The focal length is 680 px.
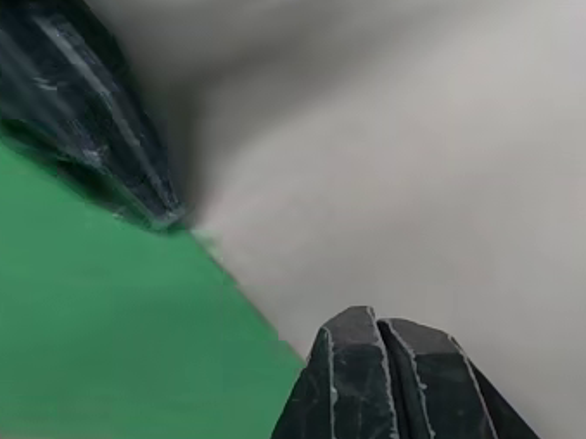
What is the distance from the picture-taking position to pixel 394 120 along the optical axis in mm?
155

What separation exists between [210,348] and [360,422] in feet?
0.18

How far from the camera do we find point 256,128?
0.16 meters

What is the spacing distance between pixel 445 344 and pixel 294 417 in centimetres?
2.0

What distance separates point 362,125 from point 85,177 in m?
0.06

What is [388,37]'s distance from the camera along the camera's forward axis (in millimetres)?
176

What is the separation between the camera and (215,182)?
14.7cm

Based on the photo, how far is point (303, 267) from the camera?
0.13 meters

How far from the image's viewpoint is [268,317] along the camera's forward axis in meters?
0.12

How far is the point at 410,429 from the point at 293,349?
51 mm

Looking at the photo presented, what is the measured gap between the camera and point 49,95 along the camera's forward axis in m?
0.13

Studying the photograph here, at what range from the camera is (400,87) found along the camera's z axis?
0.16m

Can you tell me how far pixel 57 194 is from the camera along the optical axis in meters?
0.15

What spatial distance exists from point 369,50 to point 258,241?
0.07 metres

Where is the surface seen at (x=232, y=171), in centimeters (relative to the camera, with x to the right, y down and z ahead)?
(-1.3, -1.0, 14.9)

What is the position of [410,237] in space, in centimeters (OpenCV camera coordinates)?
(2.3, 0.4, 13.1)

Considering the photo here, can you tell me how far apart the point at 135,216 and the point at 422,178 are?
2.35 inches

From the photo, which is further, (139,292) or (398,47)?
(398,47)

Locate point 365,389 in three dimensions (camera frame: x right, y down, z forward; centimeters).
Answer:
(0.8, 1.8, 7.0)
